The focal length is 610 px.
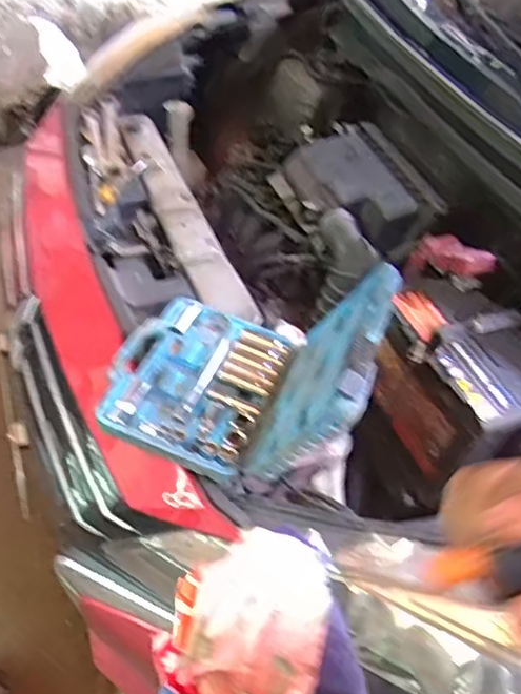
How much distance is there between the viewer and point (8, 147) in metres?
2.435

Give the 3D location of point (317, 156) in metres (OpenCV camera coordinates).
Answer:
(0.096, -0.321, 1.044)

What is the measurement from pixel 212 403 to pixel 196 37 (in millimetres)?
1026

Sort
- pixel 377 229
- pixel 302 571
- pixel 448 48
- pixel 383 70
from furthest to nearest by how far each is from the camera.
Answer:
pixel 383 70 > pixel 448 48 > pixel 377 229 > pixel 302 571

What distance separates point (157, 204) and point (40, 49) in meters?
1.688

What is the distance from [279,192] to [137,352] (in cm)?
55.5

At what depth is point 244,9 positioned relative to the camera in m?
1.424

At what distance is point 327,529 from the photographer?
0.632m

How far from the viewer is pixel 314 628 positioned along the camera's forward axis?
0.324 metres

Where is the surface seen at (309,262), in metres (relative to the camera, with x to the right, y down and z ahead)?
(0.085, -0.145, 1.057)

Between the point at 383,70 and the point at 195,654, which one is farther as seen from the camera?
the point at 383,70

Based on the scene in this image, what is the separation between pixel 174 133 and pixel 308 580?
1189 millimetres

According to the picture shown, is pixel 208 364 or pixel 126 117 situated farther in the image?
pixel 126 117

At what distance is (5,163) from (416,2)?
177.4 centimetres

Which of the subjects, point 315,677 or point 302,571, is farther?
point 302,571

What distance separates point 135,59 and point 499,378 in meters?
0.990

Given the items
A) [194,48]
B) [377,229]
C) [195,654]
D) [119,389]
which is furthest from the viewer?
[194,48]

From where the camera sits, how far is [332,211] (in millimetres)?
969

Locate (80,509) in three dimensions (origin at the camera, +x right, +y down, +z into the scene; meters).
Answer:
(-0.227, 0.205, 0.758)

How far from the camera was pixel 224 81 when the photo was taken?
56.83 inches

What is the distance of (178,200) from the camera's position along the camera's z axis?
3.422 feet

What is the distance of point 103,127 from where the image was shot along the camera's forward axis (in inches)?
45.42

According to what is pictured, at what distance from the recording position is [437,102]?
1.067m
